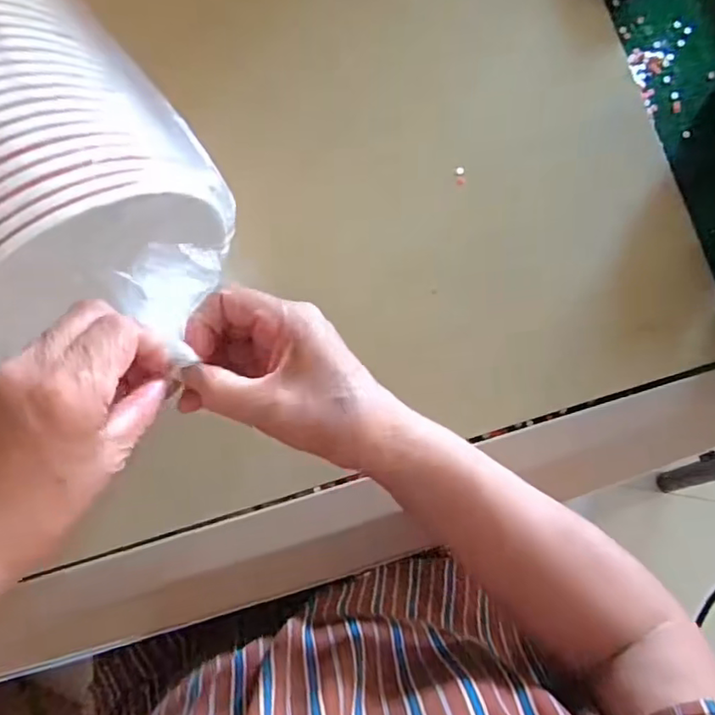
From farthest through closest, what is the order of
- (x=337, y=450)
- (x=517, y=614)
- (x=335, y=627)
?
(x=335, y=627)
(x=517, y=614)
(x=337, y=450)

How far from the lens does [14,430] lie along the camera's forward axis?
0.809 feet

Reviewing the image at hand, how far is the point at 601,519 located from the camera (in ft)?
3.893

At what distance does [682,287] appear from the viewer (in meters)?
0.444

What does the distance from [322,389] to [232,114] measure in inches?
11.96

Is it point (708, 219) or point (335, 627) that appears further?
point (708, 219)

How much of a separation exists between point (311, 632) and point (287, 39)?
1.547 feet

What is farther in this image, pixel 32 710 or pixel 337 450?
pixel 32 710

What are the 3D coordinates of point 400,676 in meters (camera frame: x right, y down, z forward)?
(0.029, 0.207, 0.375)

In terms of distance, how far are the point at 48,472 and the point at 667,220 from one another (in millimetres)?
434

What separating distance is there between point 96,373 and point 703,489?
1.373 meters

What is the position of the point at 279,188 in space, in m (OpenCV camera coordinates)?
(-0.061, -0.132, 0.506)

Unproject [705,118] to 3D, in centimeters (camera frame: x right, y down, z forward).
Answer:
(27.2, -18.3, 48.1)

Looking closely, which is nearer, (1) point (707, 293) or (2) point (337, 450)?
(2) point (337, 450)

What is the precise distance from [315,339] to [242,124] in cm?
27.1

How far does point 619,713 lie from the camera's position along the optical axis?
0.308m

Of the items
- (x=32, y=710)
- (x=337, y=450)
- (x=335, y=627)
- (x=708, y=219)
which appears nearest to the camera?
(x=337, y=450)

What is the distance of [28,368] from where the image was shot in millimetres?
262

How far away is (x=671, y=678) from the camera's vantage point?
31.0 centimetres

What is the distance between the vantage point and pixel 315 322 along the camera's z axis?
318 mm

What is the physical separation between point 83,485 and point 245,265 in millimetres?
288

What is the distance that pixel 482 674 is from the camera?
351 millimetres

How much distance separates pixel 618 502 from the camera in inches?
46.52
